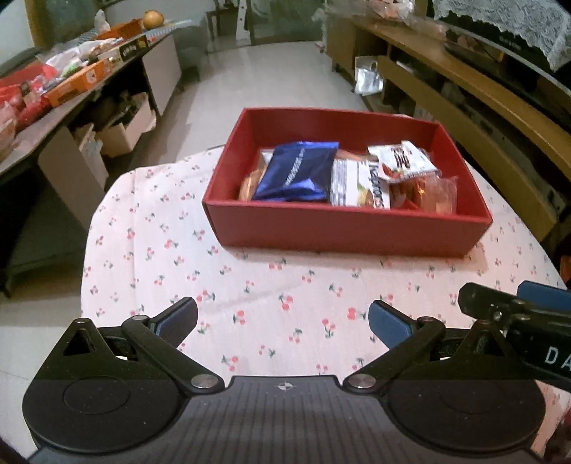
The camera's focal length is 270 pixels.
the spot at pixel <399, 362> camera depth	66 mm
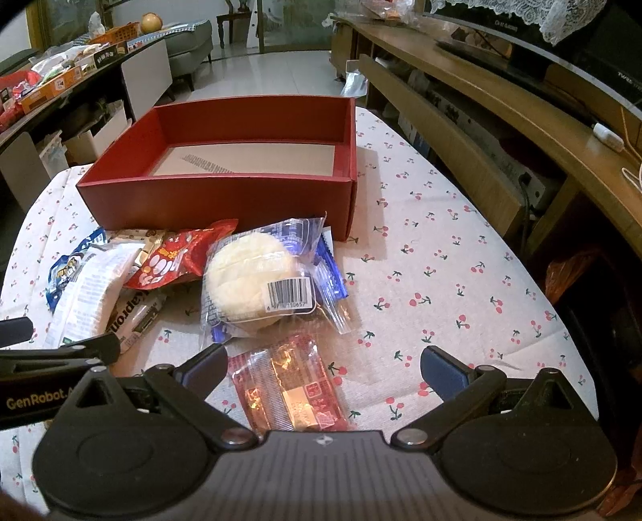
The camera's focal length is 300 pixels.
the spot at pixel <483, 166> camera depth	300 mm
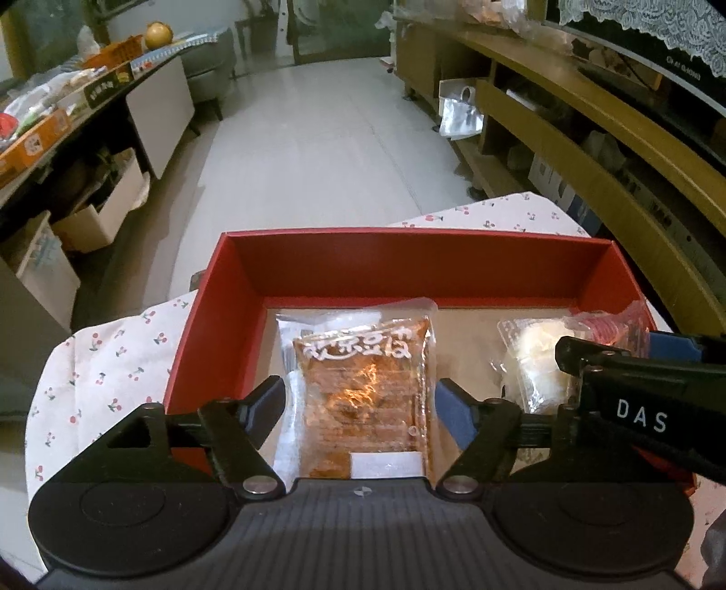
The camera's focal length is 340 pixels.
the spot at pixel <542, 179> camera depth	585 mm
